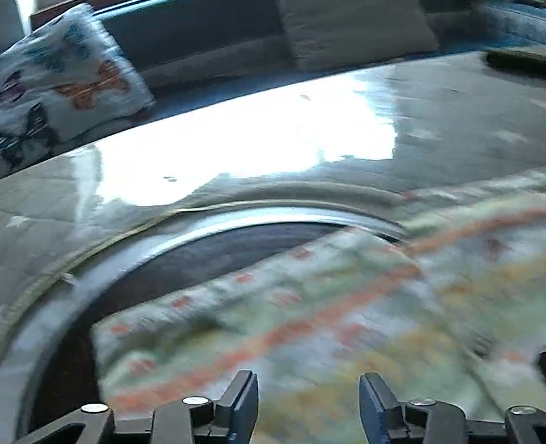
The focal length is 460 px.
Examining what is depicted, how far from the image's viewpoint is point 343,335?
203 mm

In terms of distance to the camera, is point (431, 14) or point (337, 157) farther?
point (431, 14)

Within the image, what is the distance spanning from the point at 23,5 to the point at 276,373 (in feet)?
6.617

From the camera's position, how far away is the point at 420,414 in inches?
4.00

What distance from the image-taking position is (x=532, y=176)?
281mm

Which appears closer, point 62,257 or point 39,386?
point 39,386

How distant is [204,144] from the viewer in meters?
0.405

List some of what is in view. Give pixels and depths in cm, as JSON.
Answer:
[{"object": "desk", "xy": [460, 108], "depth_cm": 40.1}]

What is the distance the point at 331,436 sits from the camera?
0.162 metres

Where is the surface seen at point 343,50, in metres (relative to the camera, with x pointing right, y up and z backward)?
(0.260, 0.664, -1.674)

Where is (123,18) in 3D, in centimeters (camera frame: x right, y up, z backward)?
(-56.6, 77.0, -154.6)

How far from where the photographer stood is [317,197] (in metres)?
0.304

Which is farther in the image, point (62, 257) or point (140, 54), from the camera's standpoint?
point (140, 54)

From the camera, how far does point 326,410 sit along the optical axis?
0.172 metres

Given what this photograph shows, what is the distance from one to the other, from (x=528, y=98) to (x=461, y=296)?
31.7 cm

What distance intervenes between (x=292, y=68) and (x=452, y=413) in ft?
5.775

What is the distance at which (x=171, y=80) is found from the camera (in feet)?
5.517

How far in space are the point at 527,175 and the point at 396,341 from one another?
0.583 feet
